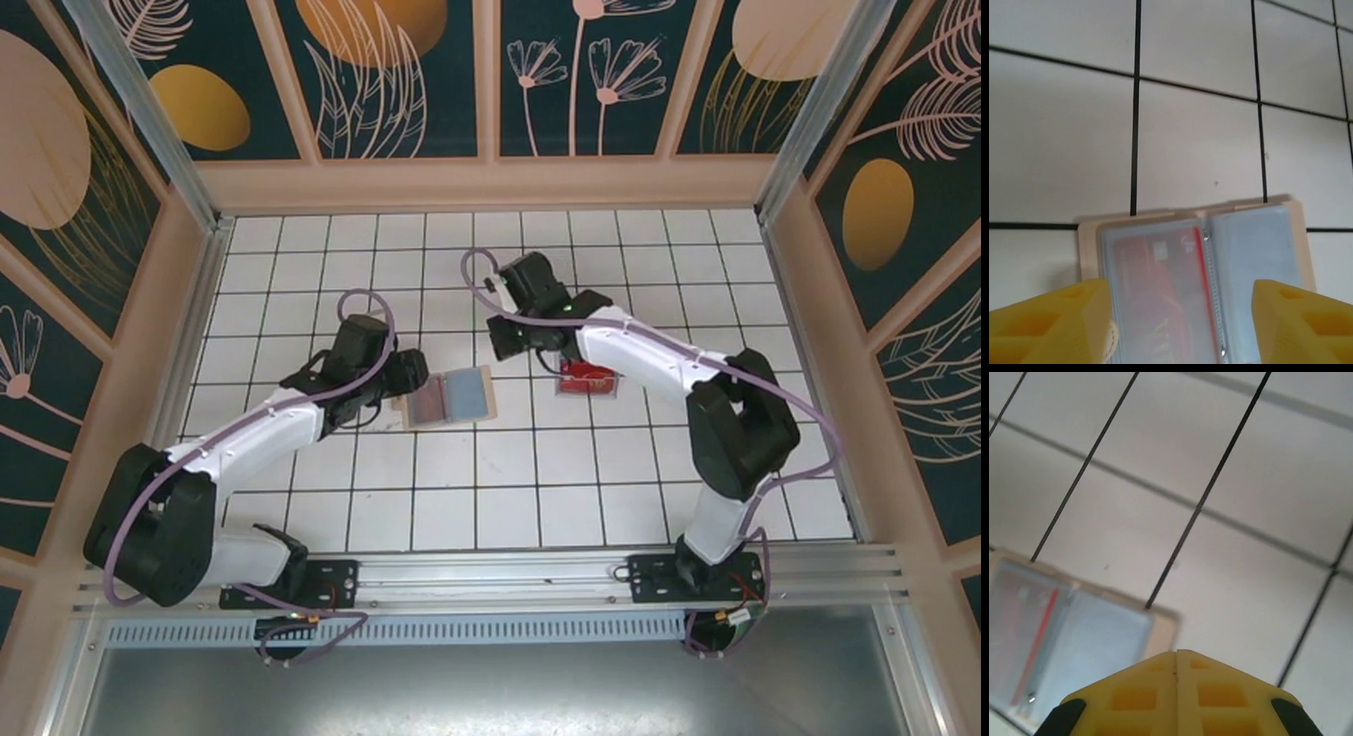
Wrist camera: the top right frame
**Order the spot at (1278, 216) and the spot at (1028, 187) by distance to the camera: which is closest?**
spot at (1028, 187)

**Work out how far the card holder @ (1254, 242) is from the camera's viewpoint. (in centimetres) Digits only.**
20.0

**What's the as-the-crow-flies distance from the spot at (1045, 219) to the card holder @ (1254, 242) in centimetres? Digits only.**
13.2

